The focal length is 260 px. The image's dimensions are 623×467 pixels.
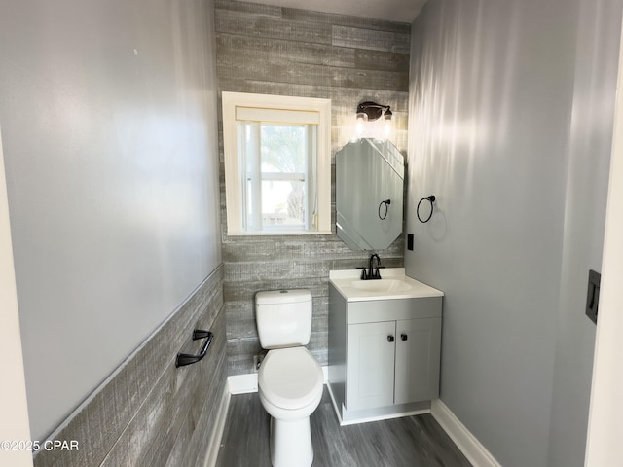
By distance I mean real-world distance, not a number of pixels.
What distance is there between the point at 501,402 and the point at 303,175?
1790 mm

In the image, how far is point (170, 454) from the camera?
2.85 ft

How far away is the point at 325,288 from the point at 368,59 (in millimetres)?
1744

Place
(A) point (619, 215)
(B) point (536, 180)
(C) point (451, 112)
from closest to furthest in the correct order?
(A) point (619, 215), (B) point (536, 180), (C) point (451, 112)

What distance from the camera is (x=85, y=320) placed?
20.4 inches

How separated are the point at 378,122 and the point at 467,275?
1266 mm

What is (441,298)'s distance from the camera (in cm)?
165

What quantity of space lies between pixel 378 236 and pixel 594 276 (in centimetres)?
129

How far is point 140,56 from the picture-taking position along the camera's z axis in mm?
736

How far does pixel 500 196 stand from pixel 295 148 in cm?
138

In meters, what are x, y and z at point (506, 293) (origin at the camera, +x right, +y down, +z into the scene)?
(0.91, 0.28, 1.20)

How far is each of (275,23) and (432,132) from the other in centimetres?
130

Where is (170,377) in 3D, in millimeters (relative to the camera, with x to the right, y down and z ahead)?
(-486, 497, 891)

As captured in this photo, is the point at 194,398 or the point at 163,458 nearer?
the point at 163,458

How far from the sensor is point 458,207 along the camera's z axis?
4.86 feet

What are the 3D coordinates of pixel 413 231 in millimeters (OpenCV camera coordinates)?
(774, -19, 1959)

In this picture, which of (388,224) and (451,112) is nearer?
(451,112)

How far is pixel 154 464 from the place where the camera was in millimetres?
752

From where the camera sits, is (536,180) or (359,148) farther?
(359,148)

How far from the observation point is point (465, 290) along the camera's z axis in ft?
4.78

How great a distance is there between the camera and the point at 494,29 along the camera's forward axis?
1.22 meters

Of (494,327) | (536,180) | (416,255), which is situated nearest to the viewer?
(536,180)

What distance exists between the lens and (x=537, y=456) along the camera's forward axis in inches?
42.0
